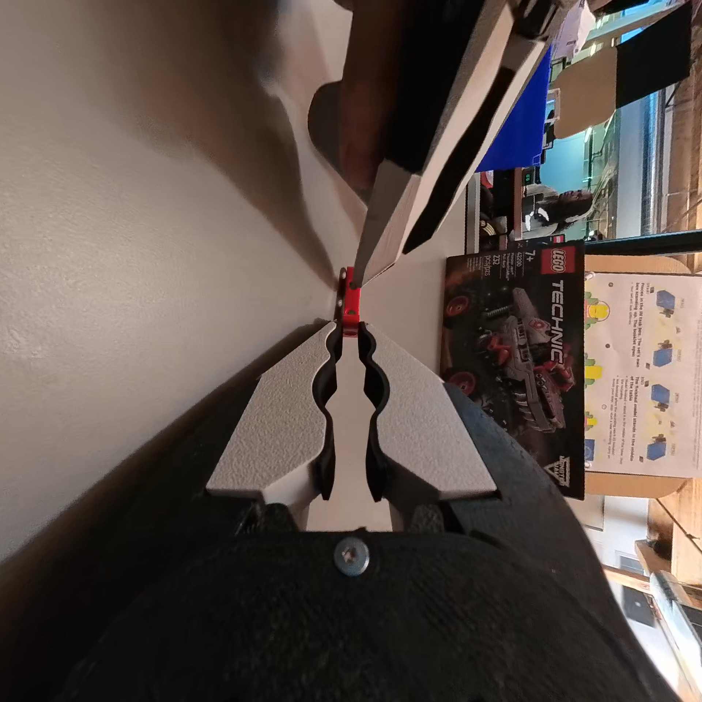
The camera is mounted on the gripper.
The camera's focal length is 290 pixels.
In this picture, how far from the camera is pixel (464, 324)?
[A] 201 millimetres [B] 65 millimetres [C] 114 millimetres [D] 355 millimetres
[D]
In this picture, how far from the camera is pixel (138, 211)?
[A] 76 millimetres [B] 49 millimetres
[A]
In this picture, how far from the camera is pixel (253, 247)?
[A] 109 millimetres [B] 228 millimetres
[A]
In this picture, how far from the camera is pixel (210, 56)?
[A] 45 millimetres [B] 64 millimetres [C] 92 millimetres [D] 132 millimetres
[C]
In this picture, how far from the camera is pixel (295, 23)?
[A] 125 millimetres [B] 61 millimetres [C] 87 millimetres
[A]
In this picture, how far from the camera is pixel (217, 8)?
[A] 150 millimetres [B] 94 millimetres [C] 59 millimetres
[B]
